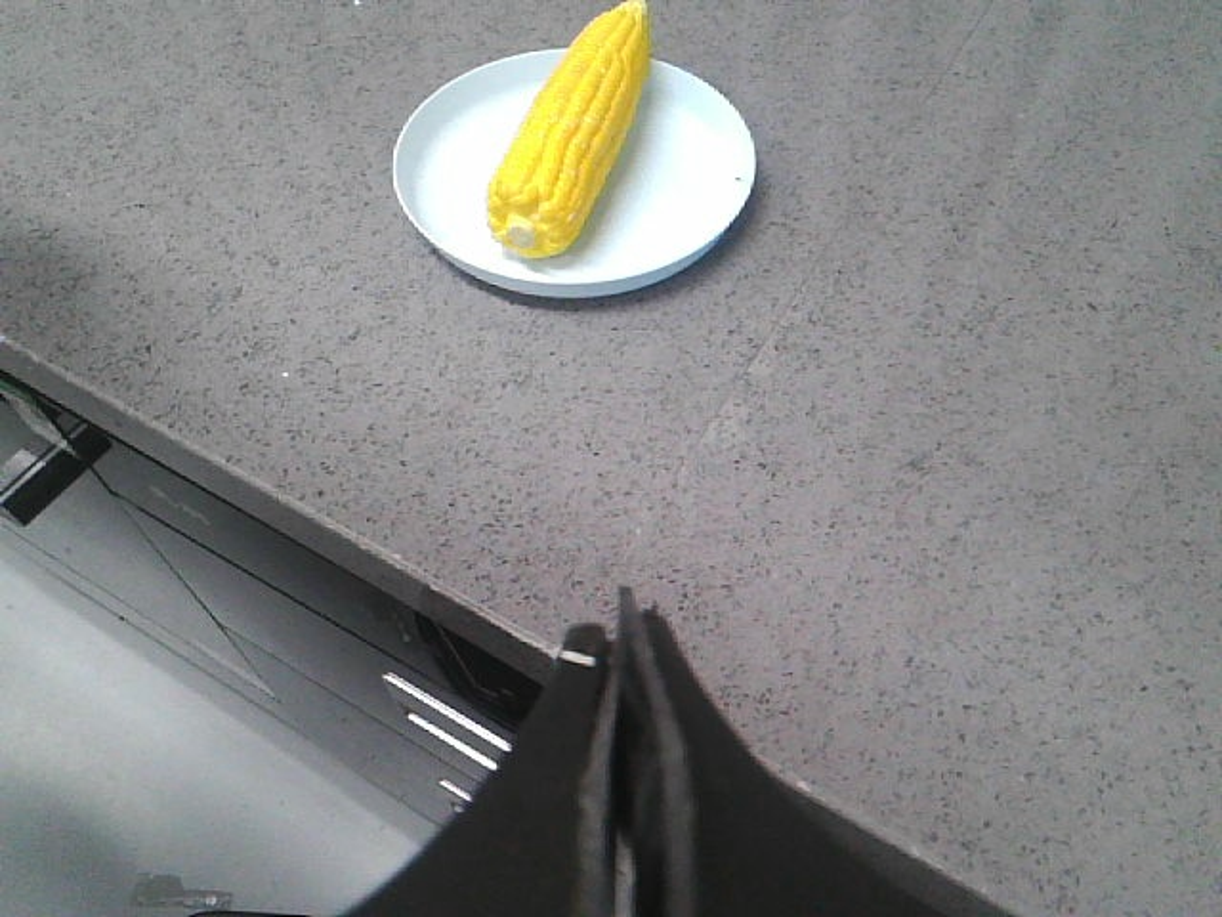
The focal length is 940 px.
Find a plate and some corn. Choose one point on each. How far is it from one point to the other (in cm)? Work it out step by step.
Plate: at (680, 180), depth ≈ 49.7 cm
Corn: at (548, 180), depth ≈ 42.8 cm
Difference in the image plane ≈ 6.8 cm
Depth difference = 49.7 - 42.8 = 6.9 cm
Total distance = √(difference in the image plane² + depth difference²) = √(6.8² + 6.9²) = 9.7 cm
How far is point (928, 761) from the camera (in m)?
0.32
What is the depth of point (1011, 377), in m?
0.42
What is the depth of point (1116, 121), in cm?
52.9
